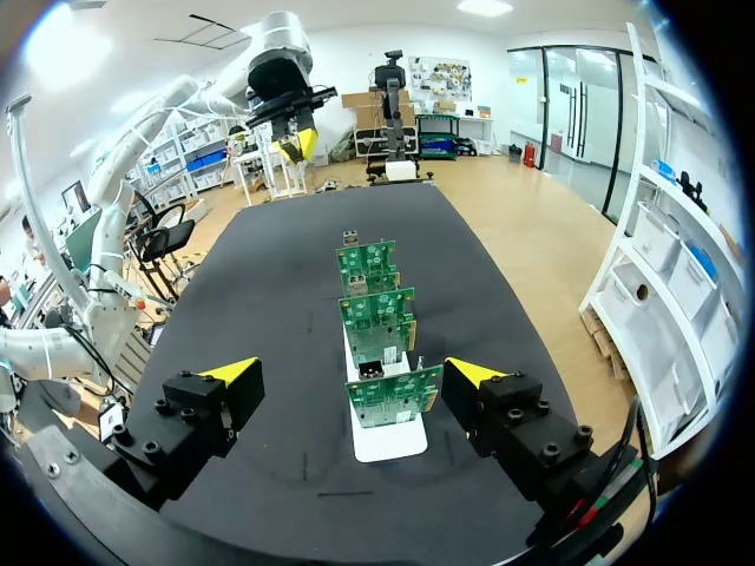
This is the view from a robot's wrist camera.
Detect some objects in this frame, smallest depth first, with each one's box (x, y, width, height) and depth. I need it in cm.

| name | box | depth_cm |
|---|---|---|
| green circuit board | [346, 366, 96, 62] | 17.4 |
| green circuit board | [340, 288, 76, 79] | 23.8 |
| green circuit board | [336, 241, 64, 55] | 28.1 |
| black office chair | [129, 191, 68, 110] | 128.6 |
| cardboard box | [341, 90, 68, 18] | 281.5 |
| cardboard box | [354, 105, 61, 24] | 294.3 |
| tool pegboard | [407, 57, 65, 46] | 302.4 |
| red fire extinguisher | [524, 142, 12, 25] | 302.5 |
| cardboard box | [433, 100, 24, 13] | 330.9 |

